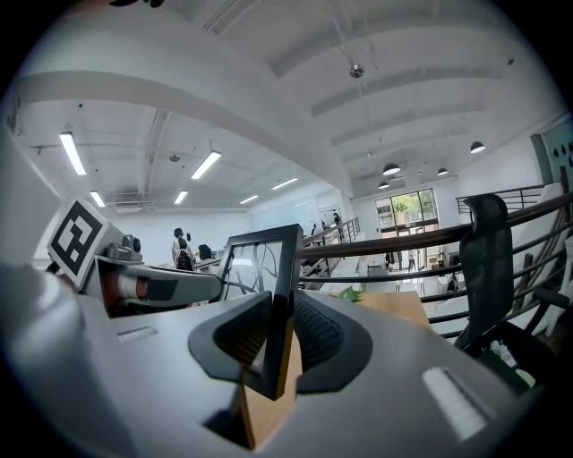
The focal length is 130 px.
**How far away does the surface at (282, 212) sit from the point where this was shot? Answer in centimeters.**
625

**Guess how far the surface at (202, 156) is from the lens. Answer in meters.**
3.28

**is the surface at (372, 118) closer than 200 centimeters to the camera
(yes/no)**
No

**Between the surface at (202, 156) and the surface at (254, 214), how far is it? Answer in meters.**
3.92

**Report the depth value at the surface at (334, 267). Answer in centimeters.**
254

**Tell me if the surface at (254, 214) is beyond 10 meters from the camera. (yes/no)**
No

